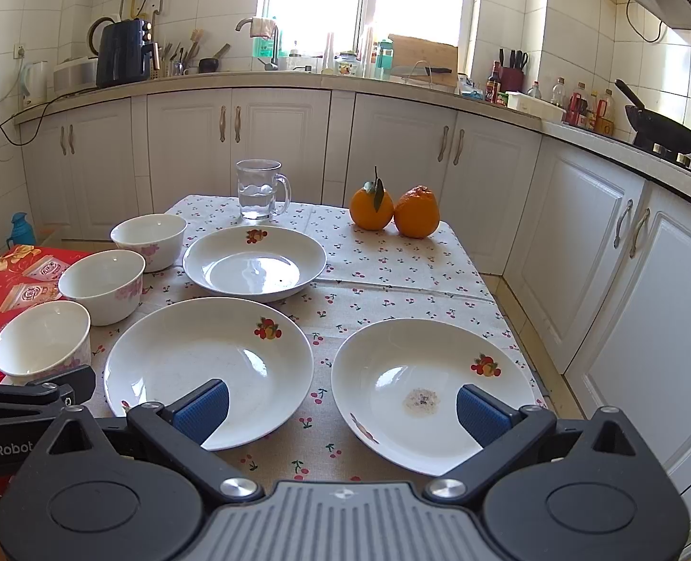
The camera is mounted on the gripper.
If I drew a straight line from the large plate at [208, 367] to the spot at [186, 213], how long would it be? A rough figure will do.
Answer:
It comes to 415 millimetres.
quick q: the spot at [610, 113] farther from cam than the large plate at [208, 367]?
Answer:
Yes.
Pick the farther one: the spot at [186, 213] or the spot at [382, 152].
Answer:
The spot at [382, 152] is further.
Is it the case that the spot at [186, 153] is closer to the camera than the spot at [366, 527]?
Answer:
No.
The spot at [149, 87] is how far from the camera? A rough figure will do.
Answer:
The depth is 1075 millimetres.
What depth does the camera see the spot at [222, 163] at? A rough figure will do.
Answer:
I'd estimate 1282 millimetres.
